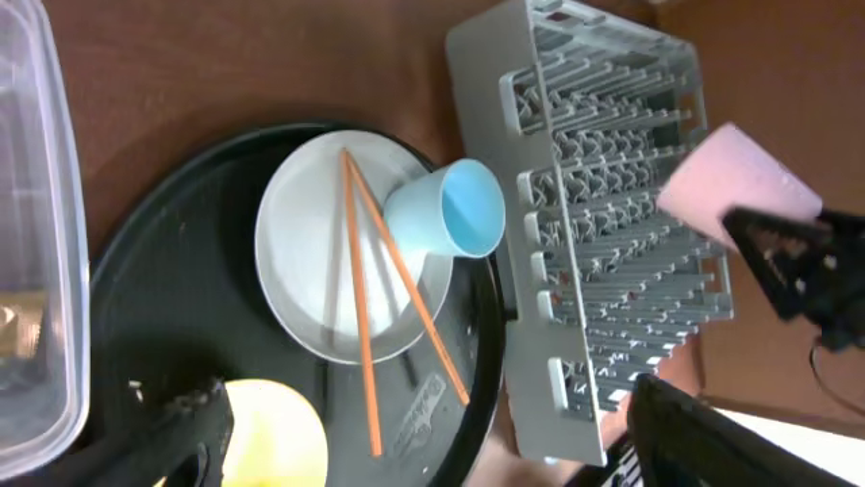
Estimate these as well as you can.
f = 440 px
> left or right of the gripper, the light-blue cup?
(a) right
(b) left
(a)
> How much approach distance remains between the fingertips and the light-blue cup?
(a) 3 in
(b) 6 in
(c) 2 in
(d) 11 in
(d)
